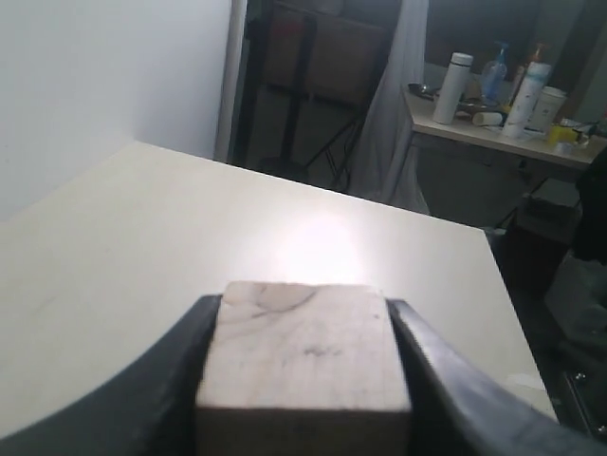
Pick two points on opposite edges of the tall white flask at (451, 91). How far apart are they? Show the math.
True size ≈ 22.8 cm
Endpoints: (441, 122), (464, 54)
Size in pixels = √((464 - 441)² + (122 - 54)²) = 72 px
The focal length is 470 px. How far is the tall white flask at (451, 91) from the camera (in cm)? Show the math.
Depth = focal length · true size / size in pixels = 470 · 22.8 / 72 = 148.8 cm
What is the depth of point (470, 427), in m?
0.07
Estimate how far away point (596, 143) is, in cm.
165.9
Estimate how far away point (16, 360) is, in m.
0.43
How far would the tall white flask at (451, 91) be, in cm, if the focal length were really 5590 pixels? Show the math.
Depth = focal length · true size / size in pixels = 5590 · 22.8 / 72 = 1770.2 cm
